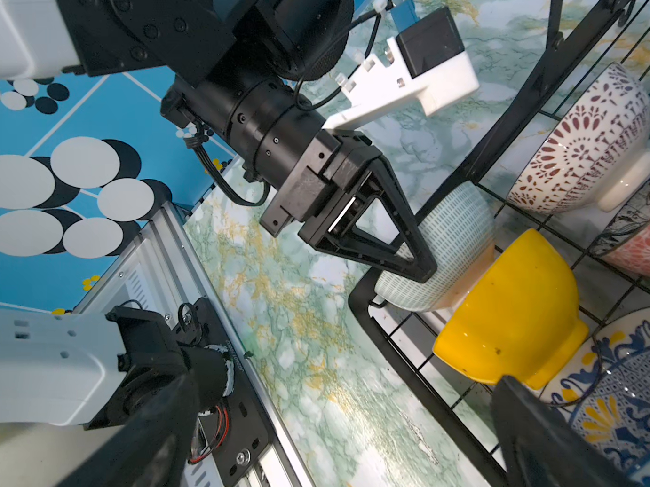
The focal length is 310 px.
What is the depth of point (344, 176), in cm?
18.2
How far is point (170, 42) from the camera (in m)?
0.16
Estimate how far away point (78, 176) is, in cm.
44.2
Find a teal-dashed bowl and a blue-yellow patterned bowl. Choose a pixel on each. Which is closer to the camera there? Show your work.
Teal-dashed bowl: pixel (443, 236), depth ~ 21.9 cm
Blue-yellow patterned bowl: pixel (647, 402), depth ~ 19.6 cm
Comparison: 19.6 < 21.9
Answer: blue-yellow patterned bowl
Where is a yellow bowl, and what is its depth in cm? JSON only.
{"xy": [511, 310], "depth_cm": 18.8}
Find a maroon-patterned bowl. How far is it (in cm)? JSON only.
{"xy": [585, 144], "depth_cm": 20.0}
